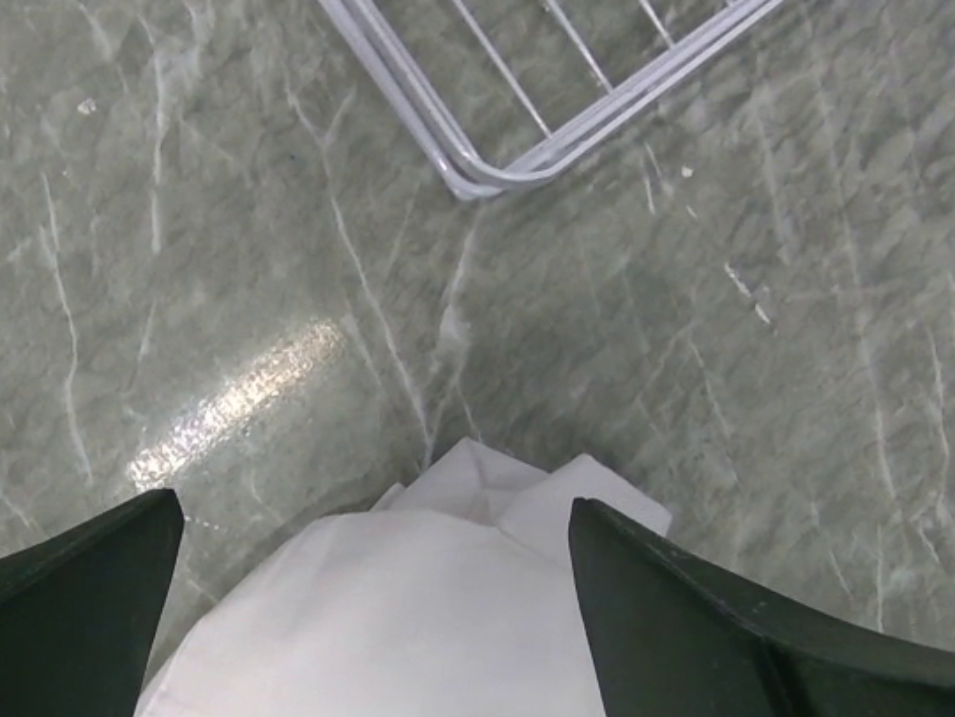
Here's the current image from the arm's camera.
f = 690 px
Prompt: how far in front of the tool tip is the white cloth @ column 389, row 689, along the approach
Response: 0.4 inches.

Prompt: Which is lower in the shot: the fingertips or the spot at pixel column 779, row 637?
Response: The spot at pixel column 779, row 637.

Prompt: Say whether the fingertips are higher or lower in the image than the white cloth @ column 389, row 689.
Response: Higher.

